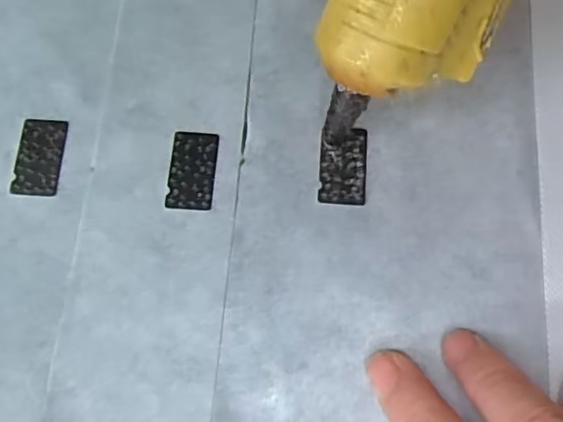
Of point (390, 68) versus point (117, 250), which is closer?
point (390, 68)

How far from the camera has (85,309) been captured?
193mm

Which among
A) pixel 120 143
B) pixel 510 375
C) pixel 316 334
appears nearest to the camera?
pixel 510 375

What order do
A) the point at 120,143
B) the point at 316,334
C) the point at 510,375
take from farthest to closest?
the point at 120,143 → the point at 316,334 → the point at 510,375

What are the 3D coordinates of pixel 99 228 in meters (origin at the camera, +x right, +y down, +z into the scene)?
(-0.062, 0.006, 0.203)

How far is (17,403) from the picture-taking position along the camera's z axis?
0.183 metres

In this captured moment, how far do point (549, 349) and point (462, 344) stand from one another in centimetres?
3.1

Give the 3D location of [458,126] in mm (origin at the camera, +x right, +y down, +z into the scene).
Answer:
(63, -30, 209)

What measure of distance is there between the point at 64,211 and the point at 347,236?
9.8 cm

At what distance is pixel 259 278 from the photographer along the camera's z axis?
19.5 centimetres

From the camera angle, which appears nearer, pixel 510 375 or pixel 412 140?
pixel 510 375

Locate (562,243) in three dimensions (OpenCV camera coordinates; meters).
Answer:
(0.094, 0.011, 0.198)

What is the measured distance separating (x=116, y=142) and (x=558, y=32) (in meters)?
0.166

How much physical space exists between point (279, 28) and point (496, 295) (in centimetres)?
12.3

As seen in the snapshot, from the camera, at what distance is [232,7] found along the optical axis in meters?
0.229

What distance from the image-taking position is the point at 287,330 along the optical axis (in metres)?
0.190

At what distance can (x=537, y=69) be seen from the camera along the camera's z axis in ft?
0.702

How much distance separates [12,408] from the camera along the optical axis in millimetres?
183

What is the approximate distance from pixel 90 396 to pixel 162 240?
0.177 ft

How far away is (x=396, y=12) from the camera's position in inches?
6.50

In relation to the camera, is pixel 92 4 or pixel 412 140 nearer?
pixel 412 140

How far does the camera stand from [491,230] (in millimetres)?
197

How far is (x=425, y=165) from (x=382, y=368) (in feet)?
0.235
